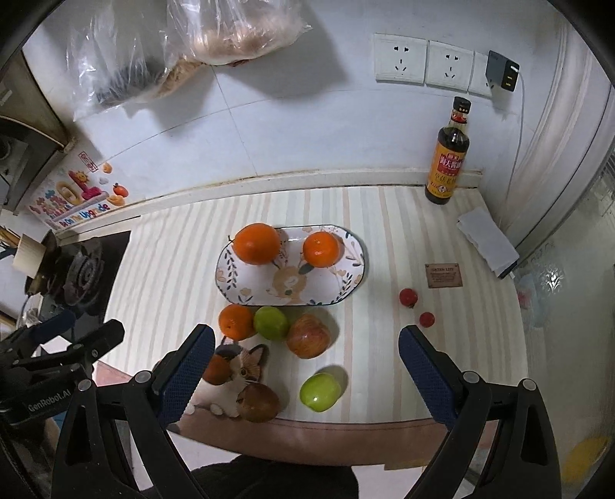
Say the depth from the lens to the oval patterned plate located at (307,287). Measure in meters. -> 0.408 m
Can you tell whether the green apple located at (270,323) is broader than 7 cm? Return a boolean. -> False
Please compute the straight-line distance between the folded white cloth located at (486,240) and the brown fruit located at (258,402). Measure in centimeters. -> 50.3 cm
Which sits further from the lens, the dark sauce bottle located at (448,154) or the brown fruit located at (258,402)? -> The dark sauce bottle
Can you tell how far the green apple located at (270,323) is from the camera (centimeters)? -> 34.7 cm
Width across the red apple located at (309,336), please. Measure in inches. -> 2.4 in
